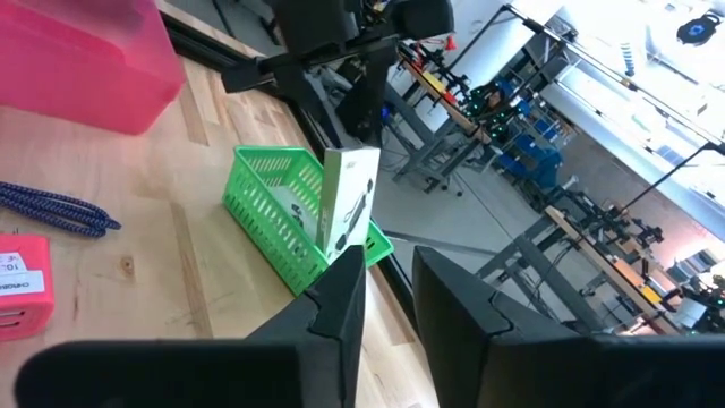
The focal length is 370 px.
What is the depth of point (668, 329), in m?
2.213
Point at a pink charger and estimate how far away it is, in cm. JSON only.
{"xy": [26, 272], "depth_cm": 17.1}
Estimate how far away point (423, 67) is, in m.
3.554
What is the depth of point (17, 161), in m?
0.243
